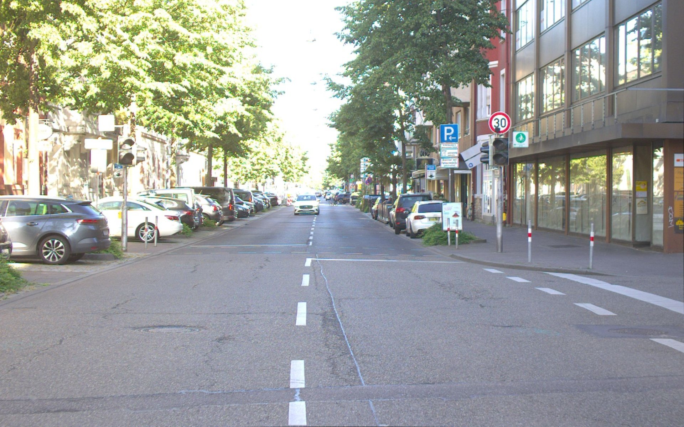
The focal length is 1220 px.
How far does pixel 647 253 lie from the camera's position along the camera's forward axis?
29043 mm

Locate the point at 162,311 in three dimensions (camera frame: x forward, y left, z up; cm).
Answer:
(1527, 222, -128)

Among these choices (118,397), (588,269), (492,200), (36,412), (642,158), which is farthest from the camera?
(492,200)

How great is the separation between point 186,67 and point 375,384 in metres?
34.5

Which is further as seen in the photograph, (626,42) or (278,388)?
(626,42)

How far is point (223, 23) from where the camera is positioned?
44488mm

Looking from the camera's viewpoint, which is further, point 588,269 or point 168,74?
point 168,74

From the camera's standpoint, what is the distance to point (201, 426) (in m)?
7.93

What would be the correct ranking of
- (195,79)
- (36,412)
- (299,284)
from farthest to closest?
(195,79)
(299,284)
(36,412)

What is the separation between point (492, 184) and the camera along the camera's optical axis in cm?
6245

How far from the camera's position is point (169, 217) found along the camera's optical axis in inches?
1419

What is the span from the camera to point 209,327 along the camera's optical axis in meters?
13.6

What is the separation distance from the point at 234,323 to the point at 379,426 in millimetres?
6023

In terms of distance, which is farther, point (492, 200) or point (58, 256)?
point (492, 200)

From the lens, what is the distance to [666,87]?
28730 mm

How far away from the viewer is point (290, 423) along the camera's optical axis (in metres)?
8.04

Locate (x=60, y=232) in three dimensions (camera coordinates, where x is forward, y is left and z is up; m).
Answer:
(26.02, 5.96, -0.49)

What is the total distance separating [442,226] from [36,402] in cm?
3264

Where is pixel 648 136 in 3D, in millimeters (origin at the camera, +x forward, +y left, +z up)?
(28944, -7334, 1709)

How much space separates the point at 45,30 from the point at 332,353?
17.5m

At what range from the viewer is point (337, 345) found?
12.1m

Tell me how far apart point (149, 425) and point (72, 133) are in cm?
4544

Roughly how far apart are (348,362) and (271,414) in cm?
267
